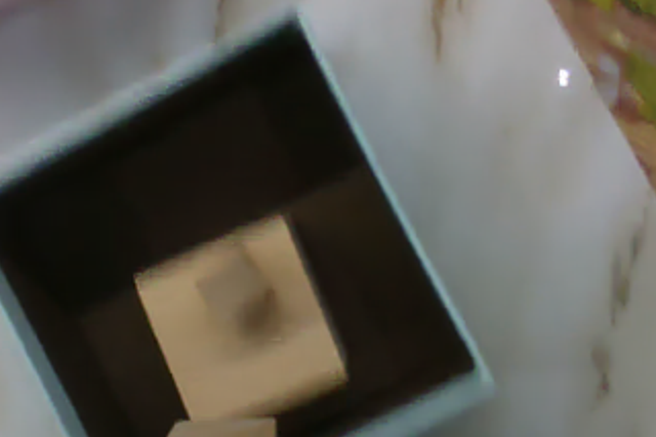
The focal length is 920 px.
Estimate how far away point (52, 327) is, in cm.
37.2
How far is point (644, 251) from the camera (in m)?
0.38
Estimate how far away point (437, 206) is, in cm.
38.6
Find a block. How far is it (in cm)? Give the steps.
Location: (228, 300)
Edges: (206, 244), (276, 413)
Size in the image = sqrt((276 - 206)^2 + (413 - 244)^2) = 183 px
Real size ≈ 6.5 cm
Depth = focal length * real size / size in the image = 920 * 6.5 / 183 = 32.7 cm
